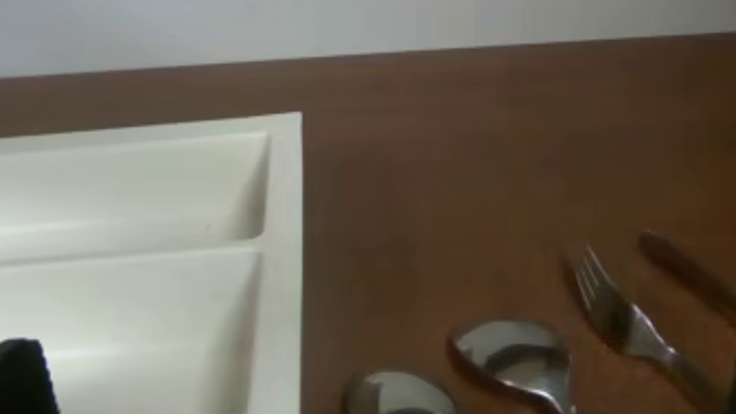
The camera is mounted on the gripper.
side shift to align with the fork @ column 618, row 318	Right 0.109 meters
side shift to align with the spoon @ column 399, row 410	Right 0.007 meters
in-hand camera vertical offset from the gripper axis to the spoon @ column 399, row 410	Down 0.162 meters
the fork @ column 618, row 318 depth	0.331 meters
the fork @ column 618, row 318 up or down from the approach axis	Down
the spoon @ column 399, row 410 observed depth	0.294 meters
